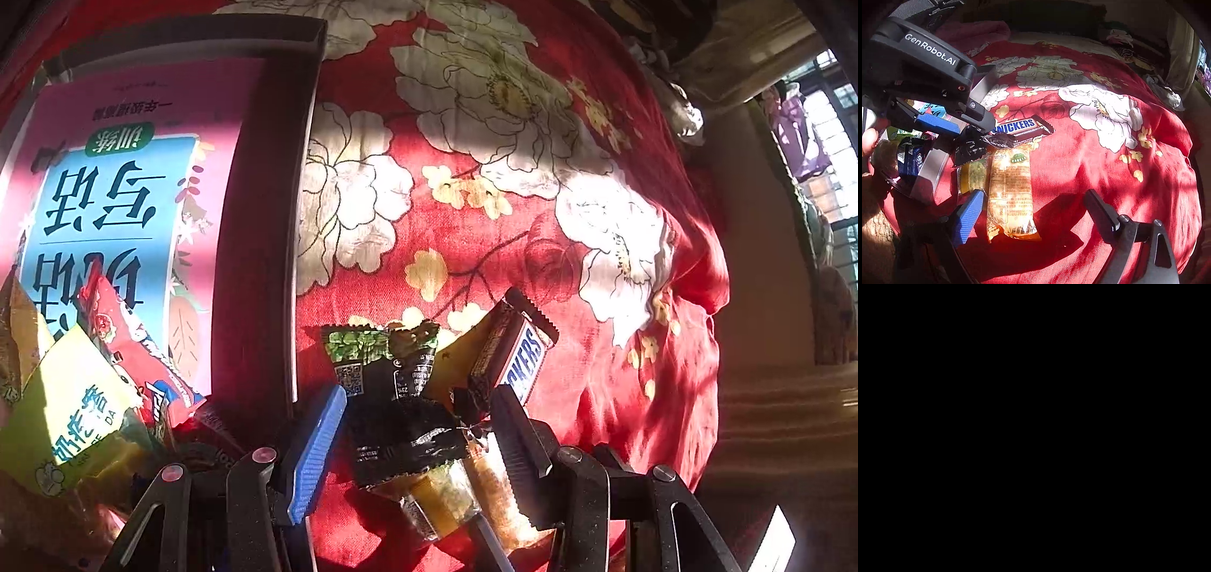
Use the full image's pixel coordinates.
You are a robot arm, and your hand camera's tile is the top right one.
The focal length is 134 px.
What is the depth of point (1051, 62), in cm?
31.4
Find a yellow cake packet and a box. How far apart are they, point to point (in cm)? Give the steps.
Yellow cake packet: at (1010, 192), depth ≈ 11.3 cm
Box: at (929, 172), depth ≈ 12.4 cm
Offset in the image plane ≈ 10.5 cm
Depth offset = 12.4 − 11.3 = 1.1 cm
Total distance = √(offset in the image plane² + depth offset²) = √(10.5² + 1.1²) = 10.6 cm
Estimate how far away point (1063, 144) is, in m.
0.15
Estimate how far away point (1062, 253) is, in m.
0.09
